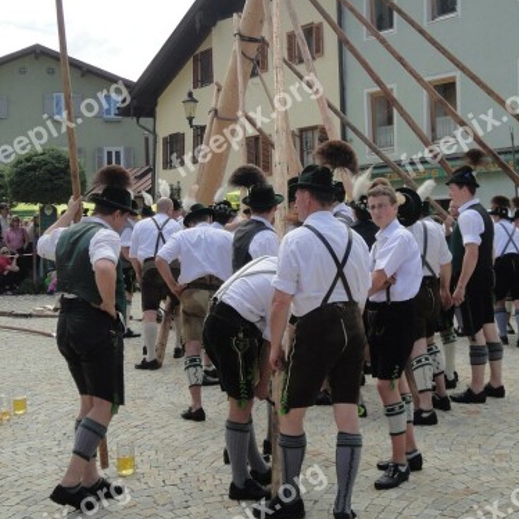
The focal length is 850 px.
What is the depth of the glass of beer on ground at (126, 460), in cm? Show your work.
Edge pixels: (124, 440), (125, 477)
Actual size ≈ 24.1 cm
Size in pixels = √((125 - 124)² + (477 - 440)²) = 37 px
Depth = focal length · actual size / size in pixels = 850 · 24.1 / 37 = 553.6 cm
